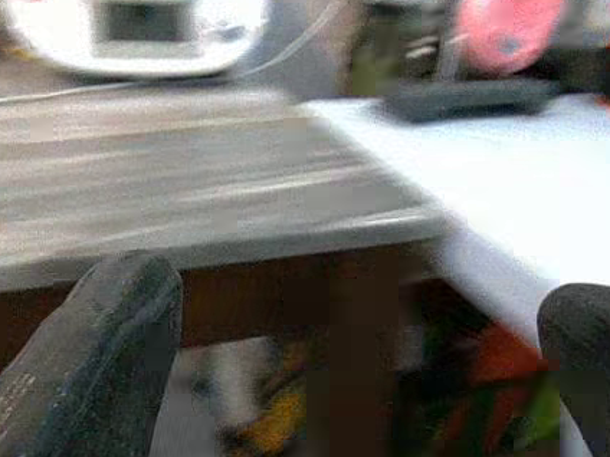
Can you tell how far the spot at pixel <521, 204> is from the camera? Reply in plain English.
Answer: The spot at pixel <521, 204> has a depth from the camera of 15.1 in.
Pick the farther one: the spot at pixel <599, 351> or the spot at pixel <206, 222>. Reply in plain English.
Answer: Of the spot at pixel <599, 351> and the spot at pixel <206, 222>, the more remote from the camera is the spot at pixel <206, 222>.
Depth of the spot at pixel <394, 134> from the viewer? Reply in plain English.
Answer: The camera depth at the spot at pixel <394, 134> is 21.6 in.
Which is further into the scene, the spot at pixel <151, 130> or the spot at pixel <69, 416>? Reply in plain English.
Answer: Of the spot at pixel <151, 130> and the spot at pixel <69, 416>, the camera is farther from the spot at pixel <151, 130>.
